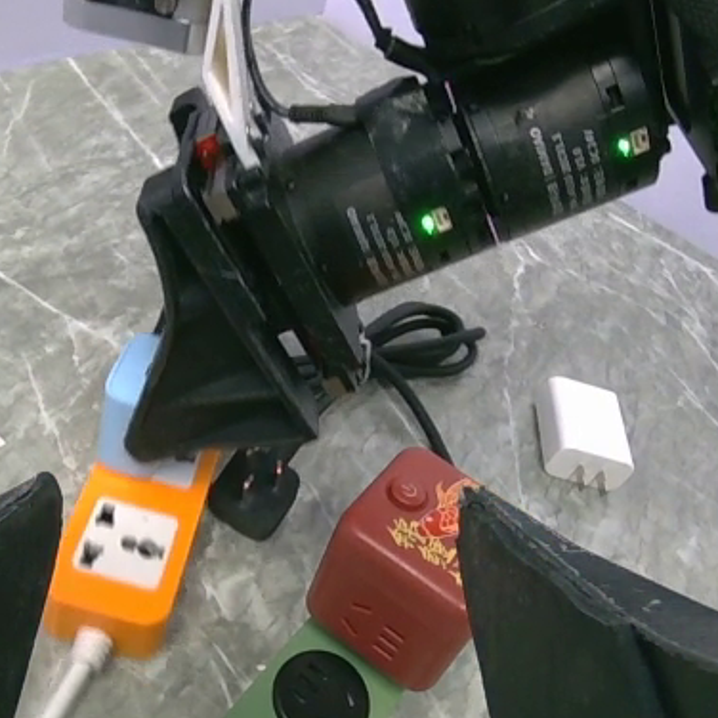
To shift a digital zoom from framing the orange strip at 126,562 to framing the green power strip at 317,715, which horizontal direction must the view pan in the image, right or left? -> Right
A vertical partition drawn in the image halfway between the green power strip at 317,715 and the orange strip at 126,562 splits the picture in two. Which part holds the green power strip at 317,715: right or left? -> Right
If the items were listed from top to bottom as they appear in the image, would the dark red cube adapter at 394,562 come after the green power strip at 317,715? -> No
